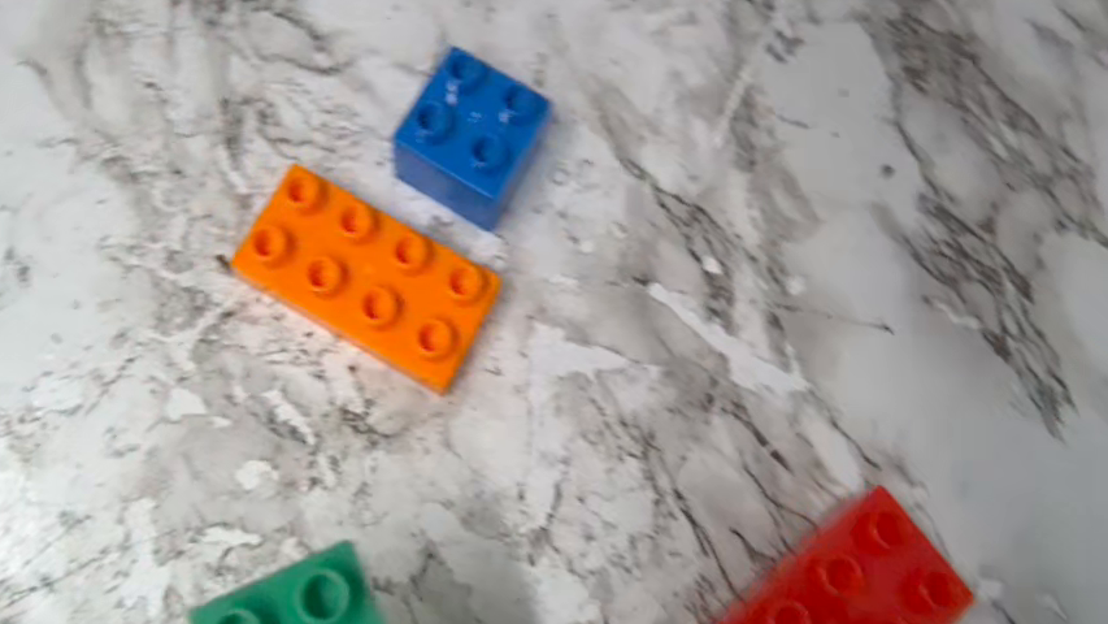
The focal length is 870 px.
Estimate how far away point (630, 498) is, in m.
0.22
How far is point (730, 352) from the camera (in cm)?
23.5
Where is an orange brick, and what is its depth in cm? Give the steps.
Position in the image: (404, 297)
Opposite edges: (260, 216), (474, 336)
Size in the image = sqrt((474 - 260)^2 + (336 - 216)^2) = 245 px
True size: about 6.4 cm
Depth = focal length * true size / size in the image = 870 * 6.4 / 245 = 22.7 cm
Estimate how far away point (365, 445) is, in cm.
22.4
